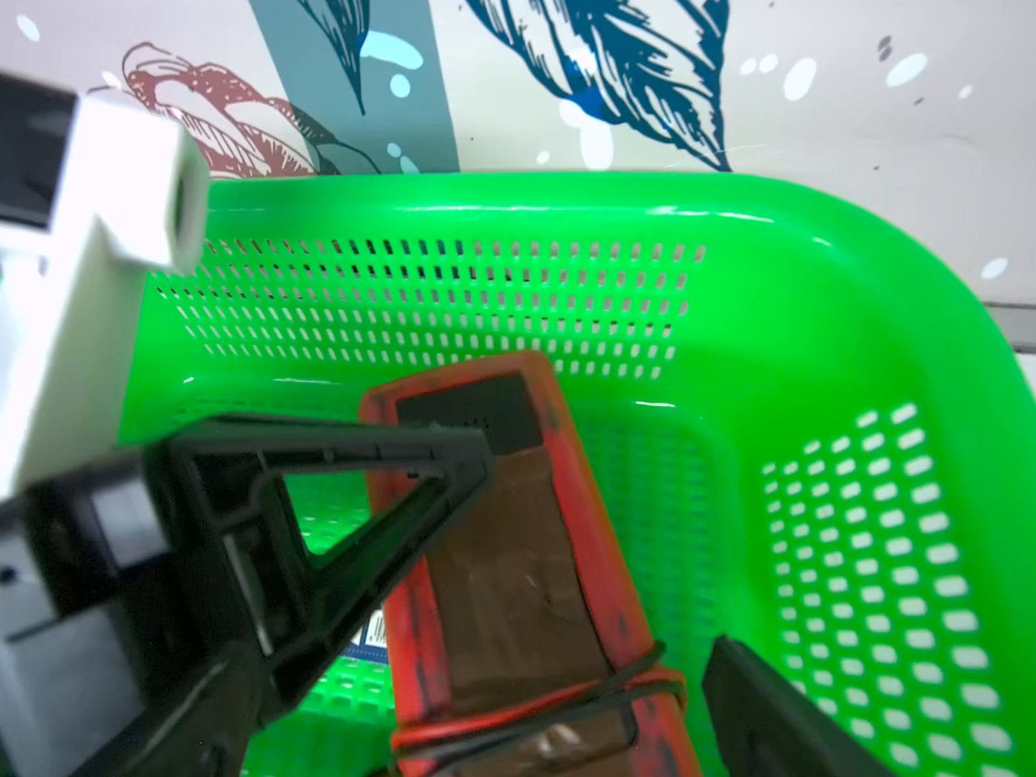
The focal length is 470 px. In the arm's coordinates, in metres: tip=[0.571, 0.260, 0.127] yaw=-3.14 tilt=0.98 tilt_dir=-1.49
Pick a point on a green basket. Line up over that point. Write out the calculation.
Green basket: at (822, 287)
Going straight down, the gripper lands at: (499, 670)
Error right in the picture ≈ 0.113 m
Error up in the picture ≈ 0.108 m
Picture right, in the arm's axes = (cos(yaw), sin(yaw)) = (cos(-3.14), sin(-3.14)) = (-1.000, -0.002)
Picture up, in the arm's axes = (-sin(yaw), cos(yaw)) = (0.002, -1.000)
Move = error right · picture right + error up · picture up = 0.113 · (-1.000, -0.002) + 0.108 · (0.002, -1.000) = (-0.113, -0.108) m
New position = tip + move = (0.571, 0.260) + (-0.113, -0.108) = (0.458, 0.152) m
Length of the move = √((-0.113)² + (-0.108)²) = 0.156 m
Lined up before moving (within 0.02 m)? 0.156 ≥ 0.02, so no
